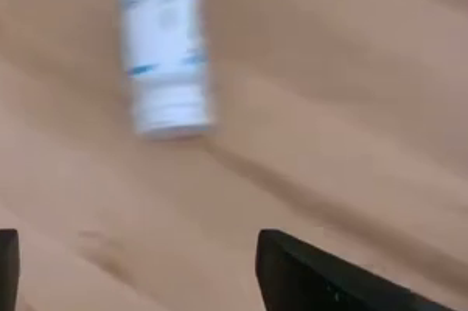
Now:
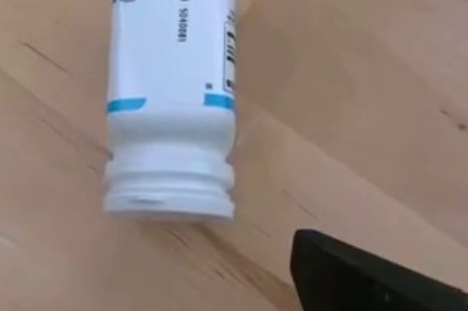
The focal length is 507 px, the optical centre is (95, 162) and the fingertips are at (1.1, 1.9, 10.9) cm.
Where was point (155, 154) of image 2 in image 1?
[163, 95]
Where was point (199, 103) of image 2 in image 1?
[184, 62]
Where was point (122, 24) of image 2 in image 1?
[132, 22]
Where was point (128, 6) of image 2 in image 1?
[134, 11]
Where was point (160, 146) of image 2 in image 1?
[165, 90]
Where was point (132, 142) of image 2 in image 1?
[148, 89]
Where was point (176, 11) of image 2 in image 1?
[162, 11]
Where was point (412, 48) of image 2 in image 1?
[314, 4]
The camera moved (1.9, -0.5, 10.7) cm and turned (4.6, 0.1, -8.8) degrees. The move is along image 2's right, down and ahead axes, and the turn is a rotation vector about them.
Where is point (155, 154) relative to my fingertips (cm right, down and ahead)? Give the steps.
Match in image 1: (163, 95)
Lens distortion: small
Corrected for the turn = (163, 95) rotated by (-4.6, -0.1, 8.8) degrees = (168, 147)
Disparity in x = 168 - 155 = 13 px
Pixels from centre = 168 - 95 = 73 px
Depth = (focal length * move right - pixels from centre * move ahead) / disparity = (507 * 1.9 - 73 * 10.7) / 13 = (963.3 - 781.1) / 13 = 182.2 / 13 = 14.0 cm
Right of the camera = (x - centre x) * depth / focal length = (155 - 95) * 14.0 / 507 = 1.7 cm
Down from the camera = (y - centre y) * depth / focal length = (154 - 162) * 14.0 / 507 = -0.2 cm
From the fingertips = (right, down, depth) - fingertips = (1.7, -0.2, 14.0) - (1.1, 1.9, 10.9) = (0.6, -2.1, 3.1) cm
Would closing now pinch that exact spot? no
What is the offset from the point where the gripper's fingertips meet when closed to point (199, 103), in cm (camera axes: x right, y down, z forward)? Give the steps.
Match in image 1: (184, 62)
Lens distortion: small
Corrected for the turn = (184, 62) rotated by (-4.6, -0.1, 8.8) degrees = (193, 118)
Disparity in y = 118 - 103 = 15 px
Pixels from centre = 118 - 162 = -44 px
Depth = (focal length * move down - pixels from centre * move ahead) / disparity = (507 * (-0.5) - (-44) * 10.7) / 15 = (-253.5 - (-470.8)) / 15 = 217.3 / 15 = 14.5 cm
Right of the camera = (x - centre x) * depth / focal length = (199 - 95) * 14.5 / 507 = 3.0 cm
Down from the camera = (y - centre y) * depth / focal length = (103 - 162) * 14.5 / 507 = -1.7 cm
From the fingertips = (right, down, depth) - fingertips = (3.0, -1.7, 14.5) - (1.1, 1.9, 10.9) = (1.9, -3.6, 3.6) cm
Would closing now pinch that exact spot? no
